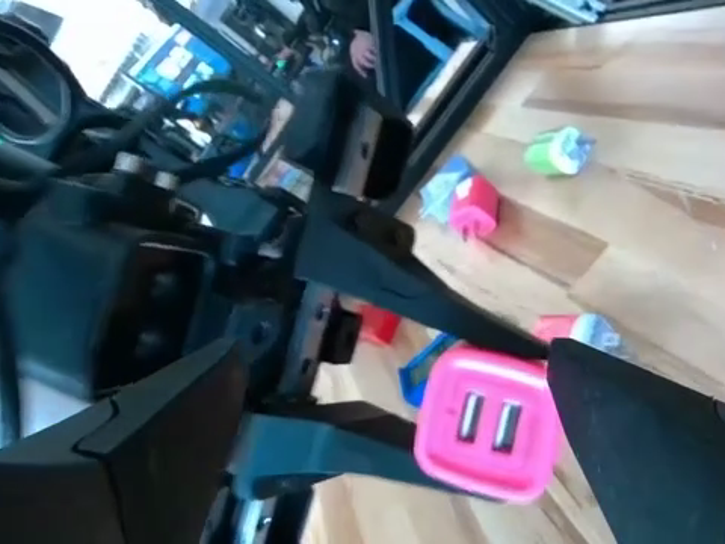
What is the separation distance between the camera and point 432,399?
12.5 cm

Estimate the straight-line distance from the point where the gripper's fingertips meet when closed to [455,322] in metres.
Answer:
0.03

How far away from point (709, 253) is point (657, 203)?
0.176 ft

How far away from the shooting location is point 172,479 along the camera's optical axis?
2.58 inches

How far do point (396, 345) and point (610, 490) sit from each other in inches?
14.39

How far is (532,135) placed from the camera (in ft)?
1.46

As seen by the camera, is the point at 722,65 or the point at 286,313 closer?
the point at 286,313

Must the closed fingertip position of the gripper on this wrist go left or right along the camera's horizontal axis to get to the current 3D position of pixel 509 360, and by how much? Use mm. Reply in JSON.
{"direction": "right", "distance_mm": 27}

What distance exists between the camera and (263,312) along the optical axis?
0.16 metres

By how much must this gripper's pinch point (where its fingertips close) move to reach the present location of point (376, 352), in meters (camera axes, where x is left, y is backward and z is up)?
(-0.003, -0.356, -0.057)

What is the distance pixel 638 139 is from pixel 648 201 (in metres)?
0.06

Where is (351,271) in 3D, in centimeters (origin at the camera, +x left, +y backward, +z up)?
(0.3, -14.8, 0.0)

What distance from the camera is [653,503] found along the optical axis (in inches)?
2.85

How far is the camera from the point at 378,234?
16.7cm

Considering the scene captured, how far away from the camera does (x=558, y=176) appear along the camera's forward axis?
0.39 m

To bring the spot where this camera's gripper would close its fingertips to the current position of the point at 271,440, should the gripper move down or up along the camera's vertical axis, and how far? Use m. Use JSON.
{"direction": "down", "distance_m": 0.031}

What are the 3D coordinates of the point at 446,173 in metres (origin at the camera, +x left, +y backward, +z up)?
(-0.082, -0.480, 0.097)

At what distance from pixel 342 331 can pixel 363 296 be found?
0.05 meters

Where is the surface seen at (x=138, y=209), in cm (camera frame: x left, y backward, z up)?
(6.7, -14.6, 1.9)

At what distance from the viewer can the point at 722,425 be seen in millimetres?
64

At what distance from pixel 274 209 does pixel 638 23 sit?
399mm

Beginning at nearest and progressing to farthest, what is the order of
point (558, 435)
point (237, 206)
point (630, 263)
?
point (558, 435) < point (237, 206) < point (630, 263)

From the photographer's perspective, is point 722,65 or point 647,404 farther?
point 722,65

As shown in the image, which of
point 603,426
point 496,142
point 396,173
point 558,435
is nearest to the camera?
point 603,426

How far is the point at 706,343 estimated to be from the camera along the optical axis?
9.06 inches

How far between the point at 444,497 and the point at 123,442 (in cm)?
28.8

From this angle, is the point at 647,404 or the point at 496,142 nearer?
the point at 647,404
